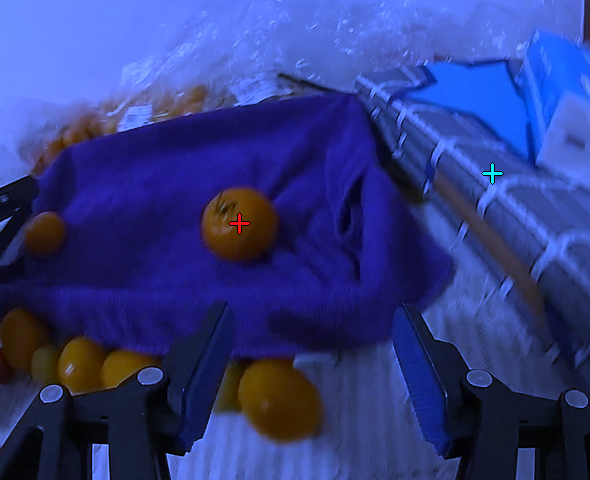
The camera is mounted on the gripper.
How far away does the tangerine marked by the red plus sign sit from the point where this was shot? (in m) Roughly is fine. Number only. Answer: 0.18
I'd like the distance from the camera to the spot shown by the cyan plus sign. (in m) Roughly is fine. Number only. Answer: 0.15
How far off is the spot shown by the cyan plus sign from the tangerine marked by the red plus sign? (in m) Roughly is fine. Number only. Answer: 0.13
